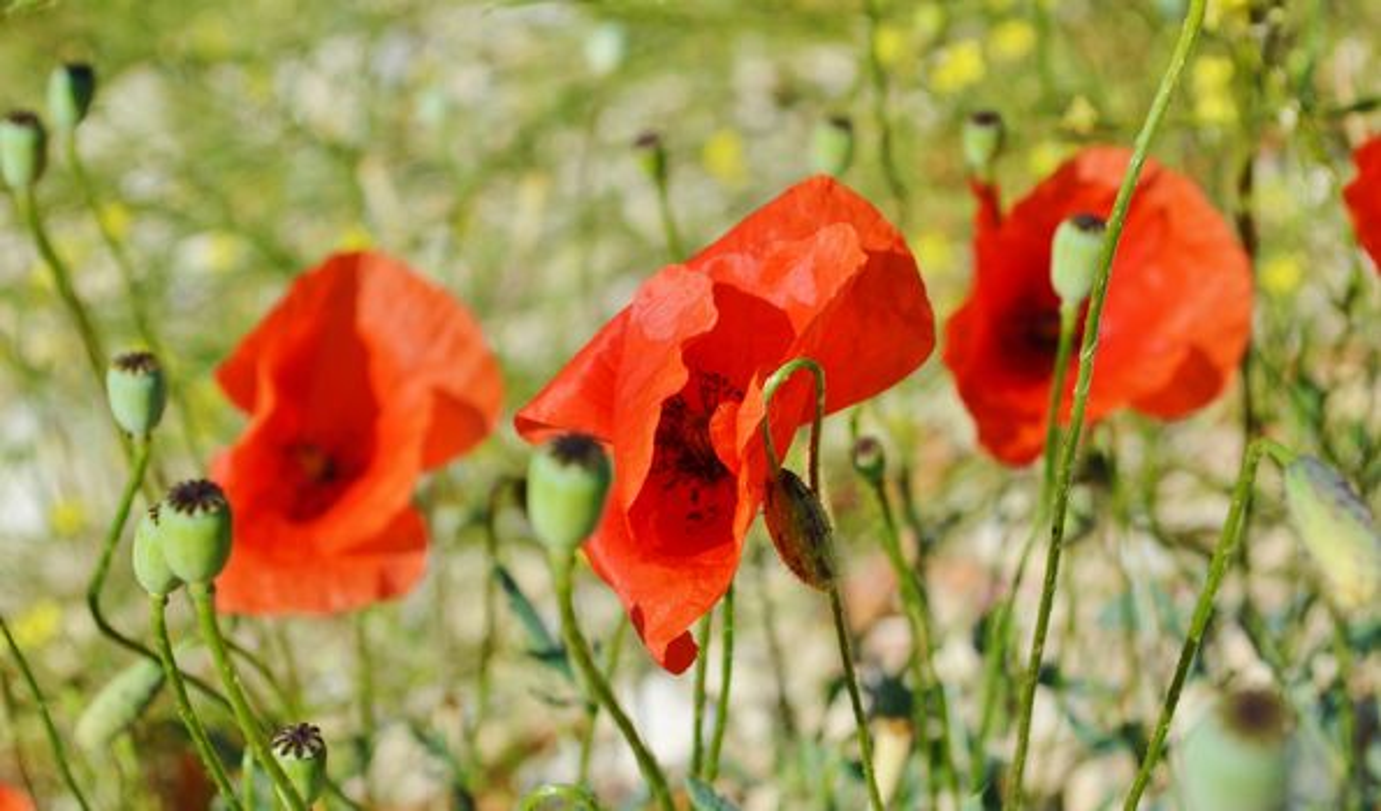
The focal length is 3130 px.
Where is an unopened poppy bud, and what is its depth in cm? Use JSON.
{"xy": [1335, 531], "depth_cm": 44.7}
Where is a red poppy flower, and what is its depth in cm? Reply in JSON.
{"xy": [717, 388], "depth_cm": 51.5}
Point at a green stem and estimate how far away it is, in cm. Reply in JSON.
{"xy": [724, 684], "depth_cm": 51.2}
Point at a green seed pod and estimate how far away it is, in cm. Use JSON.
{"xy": [568, 490], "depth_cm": 40.6}
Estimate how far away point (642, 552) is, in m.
0.480
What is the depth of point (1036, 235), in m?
0.605
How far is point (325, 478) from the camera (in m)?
0.645
